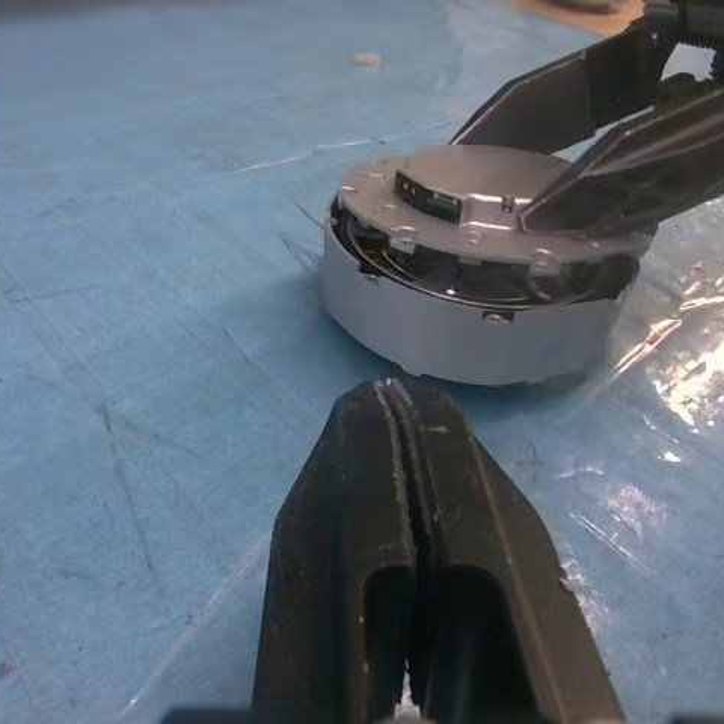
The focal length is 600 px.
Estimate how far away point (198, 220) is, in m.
0.225
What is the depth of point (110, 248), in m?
0.207
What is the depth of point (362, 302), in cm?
16.2
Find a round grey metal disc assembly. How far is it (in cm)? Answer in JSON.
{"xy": [436, 279], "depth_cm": 15.0}
